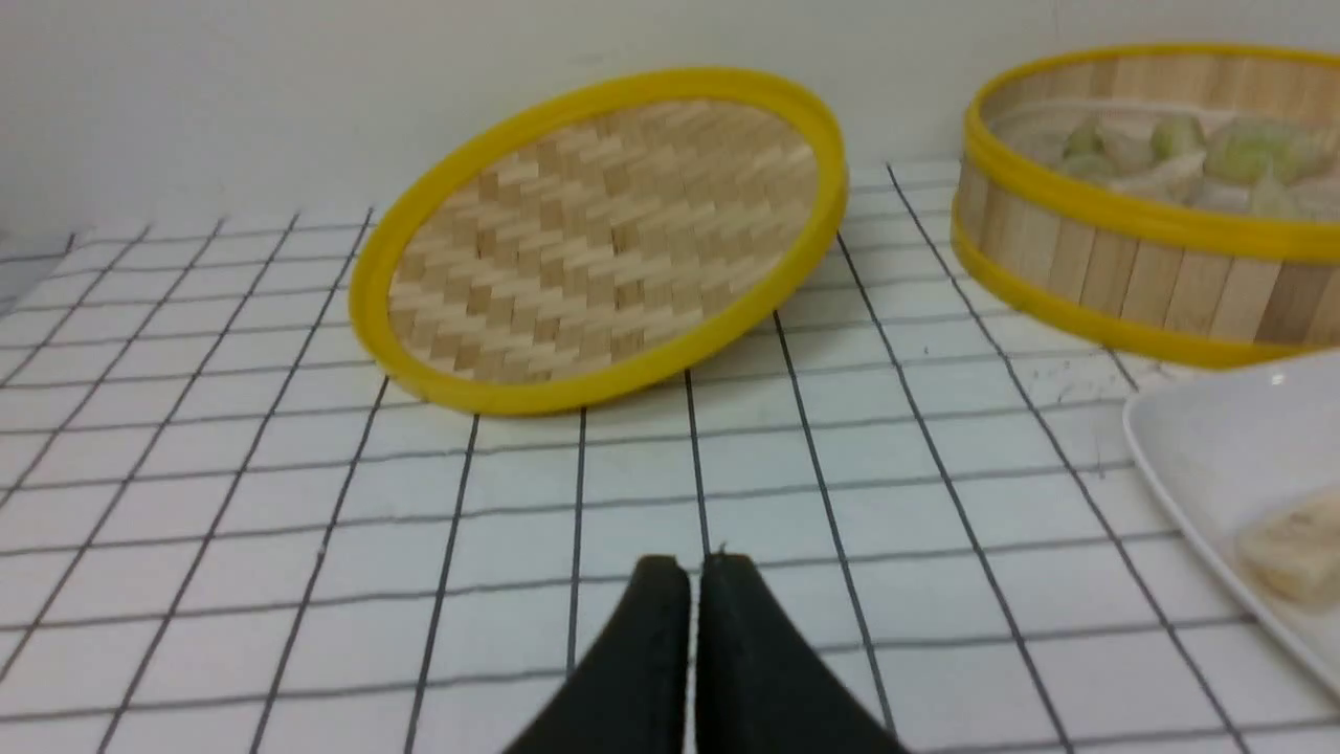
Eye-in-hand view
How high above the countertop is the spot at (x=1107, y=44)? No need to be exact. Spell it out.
Sixty-nine millimetres
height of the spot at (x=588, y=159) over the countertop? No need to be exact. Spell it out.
Forty-three millimetres
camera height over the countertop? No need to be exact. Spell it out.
Two hundred forty-five millimetres
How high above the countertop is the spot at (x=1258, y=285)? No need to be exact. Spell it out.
Forty-four millimetres
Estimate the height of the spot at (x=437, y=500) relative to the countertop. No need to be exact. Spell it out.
Zero millimetres
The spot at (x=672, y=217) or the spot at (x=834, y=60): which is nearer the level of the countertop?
The spot at (x=672, y=217)
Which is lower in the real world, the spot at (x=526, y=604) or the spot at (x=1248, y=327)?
The spot at (x=526, y=604)
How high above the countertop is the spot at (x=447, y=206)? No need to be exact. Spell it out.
Twenty-eight millimetres
